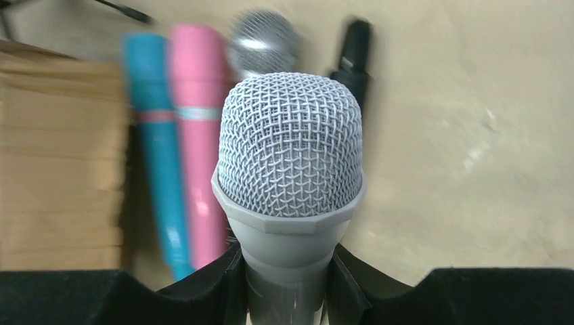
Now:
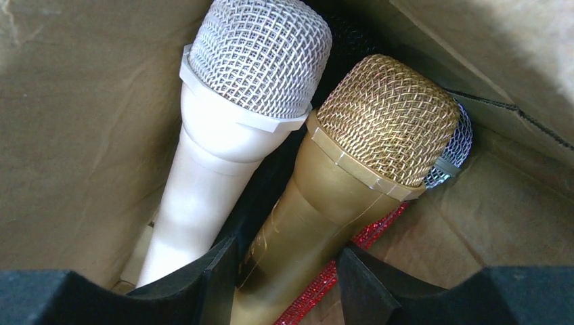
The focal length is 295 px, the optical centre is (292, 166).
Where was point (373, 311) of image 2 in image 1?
on the gripper
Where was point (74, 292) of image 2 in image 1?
on the gripper
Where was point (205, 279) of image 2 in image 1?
on the gripper
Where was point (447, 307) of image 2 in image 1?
on the gripper
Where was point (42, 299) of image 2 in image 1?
on the gripper
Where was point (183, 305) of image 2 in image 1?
on the gripper
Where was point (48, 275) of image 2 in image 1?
on the gripper
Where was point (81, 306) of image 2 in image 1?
on the gripper
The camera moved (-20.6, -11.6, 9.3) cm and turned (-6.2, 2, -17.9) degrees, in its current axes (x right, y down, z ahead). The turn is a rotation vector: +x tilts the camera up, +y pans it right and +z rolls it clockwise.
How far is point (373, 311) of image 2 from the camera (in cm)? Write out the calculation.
Match in image 1: it moves with the camera, so can't triangulate
Depth ≈ 7.3 cm
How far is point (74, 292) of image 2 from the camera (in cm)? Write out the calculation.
Match in image 1: it moves with the camera, so can't triangulate
Depth ≈ 3.5 cm
